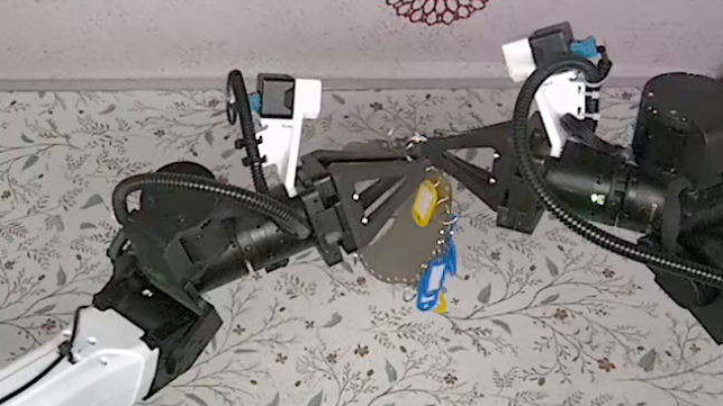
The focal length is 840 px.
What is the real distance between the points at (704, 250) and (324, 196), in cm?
26.2
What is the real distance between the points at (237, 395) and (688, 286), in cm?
54.0
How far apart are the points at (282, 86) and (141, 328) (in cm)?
20.6
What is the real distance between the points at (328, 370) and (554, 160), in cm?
44.0
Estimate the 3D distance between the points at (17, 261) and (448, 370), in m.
0.543
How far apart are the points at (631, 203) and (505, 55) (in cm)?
13.8
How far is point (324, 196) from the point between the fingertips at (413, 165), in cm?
8.8
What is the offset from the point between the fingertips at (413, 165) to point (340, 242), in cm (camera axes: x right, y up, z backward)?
-6.2, -5.8, 4.8
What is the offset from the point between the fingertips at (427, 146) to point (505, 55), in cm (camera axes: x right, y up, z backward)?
4.6, 6.5, 7.0
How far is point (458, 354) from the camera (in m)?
0.969
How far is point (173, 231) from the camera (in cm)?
56.7
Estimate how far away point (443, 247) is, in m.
0.723
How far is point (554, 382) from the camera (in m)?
0.944
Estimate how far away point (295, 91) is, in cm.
63.2
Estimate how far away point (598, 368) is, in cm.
95.5
